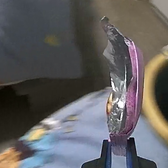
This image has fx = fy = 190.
Input: What's nearer the camera in this picture, the purple foil wrapper seen at column 124, row 92 or pixel column 1, row 63?
Output: the purple foil wrapper seen at column 124, row 92
Input: What distance separates pixel column 13, row 116 from the camera?
Output: 0.682 m
Input: What's the 3D distance the purple foil wrapper seen at column 124, row 92 to pixel column 13, row 116?
Output: 0.656 m
Input: Roughly how far is pixel column 81, row 22 from pixel column 1, row 63 in the actual scene?
Output: 0.726 m
Input: I'd like the distance from the camera to pixel column 97, row 76.
Output: 0.739 m
